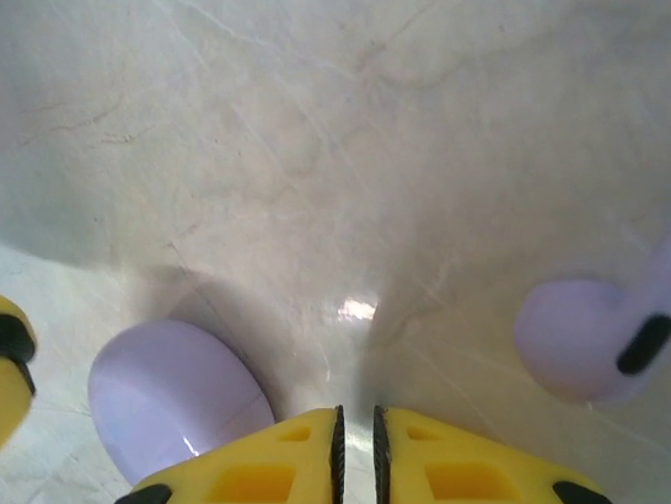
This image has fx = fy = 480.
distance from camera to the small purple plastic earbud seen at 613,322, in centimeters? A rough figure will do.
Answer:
5cm from the camera.
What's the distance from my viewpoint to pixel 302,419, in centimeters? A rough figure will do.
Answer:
That's 8cm.
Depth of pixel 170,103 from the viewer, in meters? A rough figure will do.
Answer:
Its depth is about 0.09m.
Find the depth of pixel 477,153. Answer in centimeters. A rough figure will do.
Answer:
Estimated at 6cm.
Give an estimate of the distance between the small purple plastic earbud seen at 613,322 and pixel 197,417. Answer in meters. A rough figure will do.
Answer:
roughly 0.08m
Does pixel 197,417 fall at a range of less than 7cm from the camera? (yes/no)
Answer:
no
